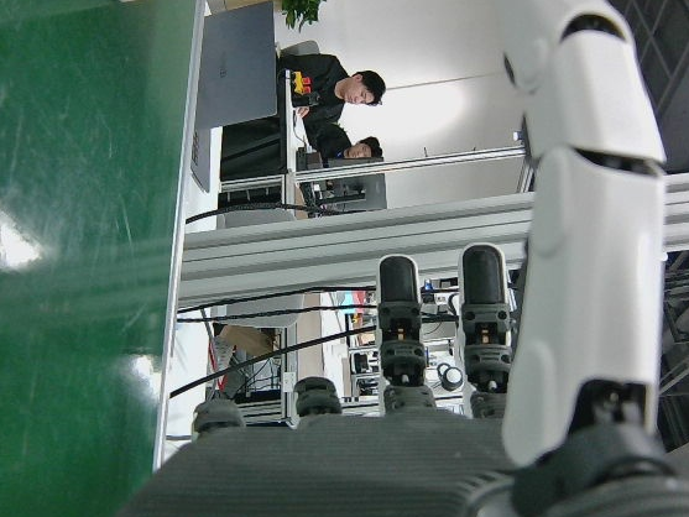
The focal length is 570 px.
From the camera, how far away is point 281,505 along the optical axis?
85mm

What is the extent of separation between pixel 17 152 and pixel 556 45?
187 millimetres

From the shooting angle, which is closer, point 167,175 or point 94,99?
point 94,99

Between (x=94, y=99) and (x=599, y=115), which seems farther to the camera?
(x=94, y=99)

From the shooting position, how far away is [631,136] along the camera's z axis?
3.46 inches

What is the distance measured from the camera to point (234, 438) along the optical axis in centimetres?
11.0

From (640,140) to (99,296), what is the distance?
226 millimetres

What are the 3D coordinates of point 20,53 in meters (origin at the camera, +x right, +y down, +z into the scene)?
(-0.121, -0.077, 0.214)

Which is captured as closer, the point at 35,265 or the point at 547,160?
the point at 547,160

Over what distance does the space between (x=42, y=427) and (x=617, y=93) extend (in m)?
0.203

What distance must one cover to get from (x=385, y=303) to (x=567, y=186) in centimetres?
17.2

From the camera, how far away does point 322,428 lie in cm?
11.5

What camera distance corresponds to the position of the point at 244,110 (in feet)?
3.748

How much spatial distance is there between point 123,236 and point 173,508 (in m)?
0.220

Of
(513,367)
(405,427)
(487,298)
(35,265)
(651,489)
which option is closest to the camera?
(651,489)

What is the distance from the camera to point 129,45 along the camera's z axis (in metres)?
0.319

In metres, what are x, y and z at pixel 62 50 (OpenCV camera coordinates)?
(-0.120, -0.089, 0.245)

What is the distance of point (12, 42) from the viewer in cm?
21.1

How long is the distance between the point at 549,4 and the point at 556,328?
0.058 meters

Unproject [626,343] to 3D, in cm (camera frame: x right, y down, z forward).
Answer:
(3.8, 1.1, 7.7)

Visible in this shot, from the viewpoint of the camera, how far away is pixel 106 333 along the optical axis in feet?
0.833

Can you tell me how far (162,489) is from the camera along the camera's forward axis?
9.0cm

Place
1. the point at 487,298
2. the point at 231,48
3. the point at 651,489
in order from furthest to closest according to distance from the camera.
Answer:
1. the point at 231,48
2. the point at 487,298
3. the point at 651,489
